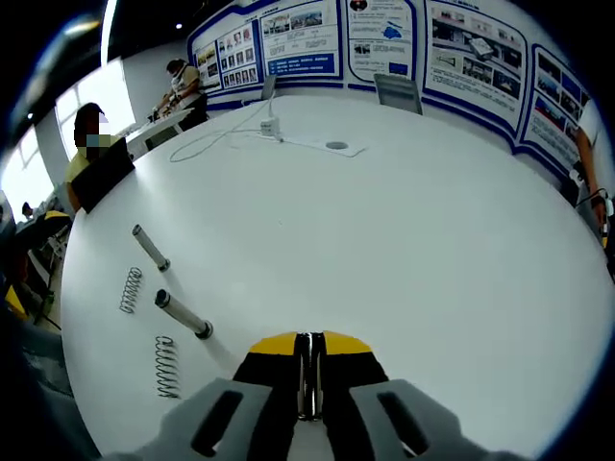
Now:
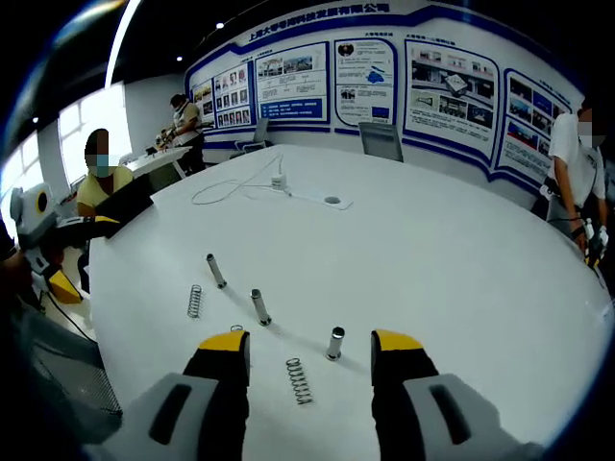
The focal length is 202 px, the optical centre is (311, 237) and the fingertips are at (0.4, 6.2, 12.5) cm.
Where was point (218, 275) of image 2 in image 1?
[155, 253]
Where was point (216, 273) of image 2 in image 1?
[151, 251]
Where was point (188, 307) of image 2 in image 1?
[122, 299]
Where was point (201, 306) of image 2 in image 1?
[137, 296]
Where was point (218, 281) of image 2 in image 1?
[157, 262]
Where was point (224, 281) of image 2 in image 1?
[166, 262]
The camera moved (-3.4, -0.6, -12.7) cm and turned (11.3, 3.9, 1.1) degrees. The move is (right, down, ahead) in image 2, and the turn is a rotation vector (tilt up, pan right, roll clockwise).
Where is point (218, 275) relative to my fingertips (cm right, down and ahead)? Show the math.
In image 1: (155, 253)
Lens distortion: too large to triangulate
Depth by eye ≈ 26.7 cm
Right of the camera ≈ -13.4 cm
Down from the camera ≈ 5.4 cm
Offset = (right, down, depth) - fingertips = (-13.4, 5.4, 26.7) - (0.4, 6.2, 12.5) = (-13.8, -0.8, 14.2) cm
Between the fingers? no
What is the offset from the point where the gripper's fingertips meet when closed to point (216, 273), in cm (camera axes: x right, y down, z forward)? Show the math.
In image 1: (151, 251)
Lens distortion: too large to triangulate
Depth by eye ≈ 26.4 cm
Right of the camera ≈ -13.5 cm
Down from the camera ≈ 5.1 cm
Offset = (right, down, depth) - fingertips = (-13.5, 5.1, 26.4) - (0.4, 6.2, 12.5) = (-13.9, -1.1, 13.9) cm
Between the fingers? no
